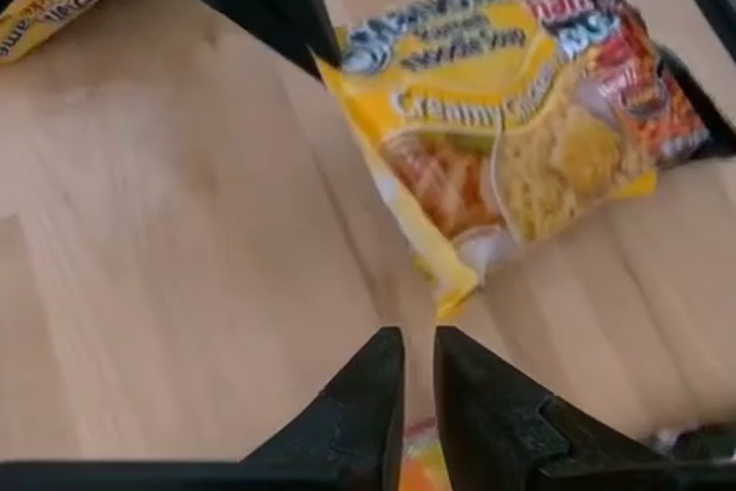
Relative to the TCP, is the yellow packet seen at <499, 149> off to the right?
Yes
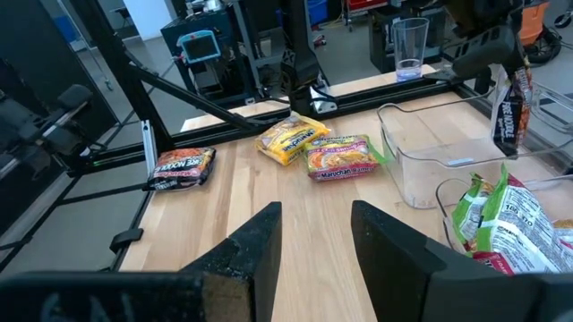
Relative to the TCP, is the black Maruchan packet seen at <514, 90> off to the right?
Yes
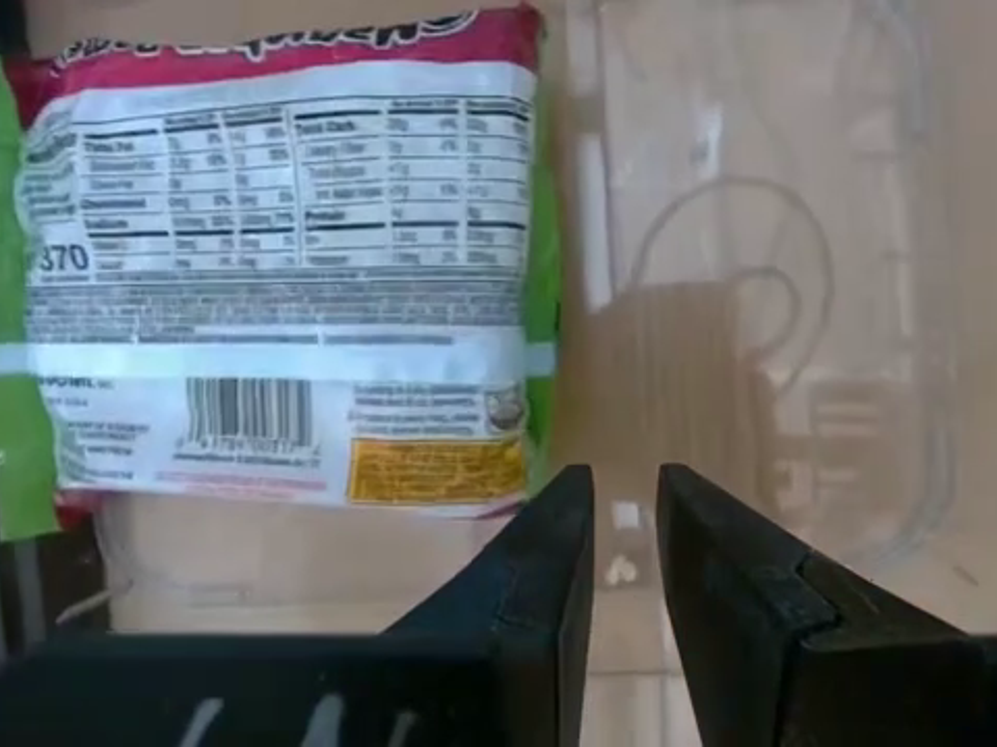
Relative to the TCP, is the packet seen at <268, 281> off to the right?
No
